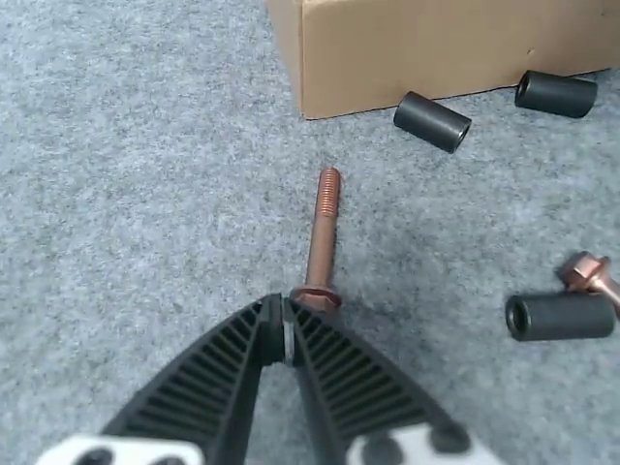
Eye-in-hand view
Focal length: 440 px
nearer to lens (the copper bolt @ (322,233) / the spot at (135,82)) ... the copper bolt @ (322,233)
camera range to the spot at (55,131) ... 0.226 m
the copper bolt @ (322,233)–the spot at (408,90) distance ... 0.099 m
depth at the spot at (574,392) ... 0.168 m
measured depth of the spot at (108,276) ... 0.188 m
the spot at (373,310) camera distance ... 0.182 m
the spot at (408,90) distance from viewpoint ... 0.232 m
